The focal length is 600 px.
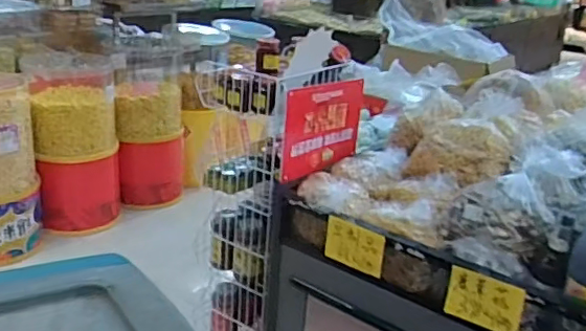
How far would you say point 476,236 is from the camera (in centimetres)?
124.0

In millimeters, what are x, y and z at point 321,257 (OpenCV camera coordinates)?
(67, 215, 1409)

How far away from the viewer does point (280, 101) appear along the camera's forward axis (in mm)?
1467

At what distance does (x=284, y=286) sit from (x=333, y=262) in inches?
7.01

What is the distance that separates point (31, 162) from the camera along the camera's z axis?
8.919ft

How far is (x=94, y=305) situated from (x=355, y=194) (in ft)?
2.718

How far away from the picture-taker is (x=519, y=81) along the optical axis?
207.6 cm

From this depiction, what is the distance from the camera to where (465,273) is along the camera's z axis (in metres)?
1.171

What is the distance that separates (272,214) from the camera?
152.4cm

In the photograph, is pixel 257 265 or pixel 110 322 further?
pixel 257 265

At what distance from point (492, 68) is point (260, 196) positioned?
160.2cm

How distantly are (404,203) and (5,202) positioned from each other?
1.955 metres

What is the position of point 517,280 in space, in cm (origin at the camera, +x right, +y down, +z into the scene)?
(43.4, 22.1, 116.2)

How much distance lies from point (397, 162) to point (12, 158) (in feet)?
5.868

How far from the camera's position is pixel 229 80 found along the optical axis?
1589 mm

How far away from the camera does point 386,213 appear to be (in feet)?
4.367

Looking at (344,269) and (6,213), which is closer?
(344,269)

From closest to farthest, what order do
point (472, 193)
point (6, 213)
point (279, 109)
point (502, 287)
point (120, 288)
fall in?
point (120, 288) < point (502, 287) < point (472, 193) < point (279, 109) < point (6, 213)

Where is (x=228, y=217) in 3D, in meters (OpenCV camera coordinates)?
(-0.178, 0.143, 1.662)

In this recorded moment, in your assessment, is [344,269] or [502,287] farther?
[344,269]

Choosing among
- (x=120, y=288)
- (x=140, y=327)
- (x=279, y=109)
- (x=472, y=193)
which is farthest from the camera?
(x=279, y=109)

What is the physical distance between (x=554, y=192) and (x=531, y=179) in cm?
7.0

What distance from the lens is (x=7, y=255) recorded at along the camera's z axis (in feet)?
8.724
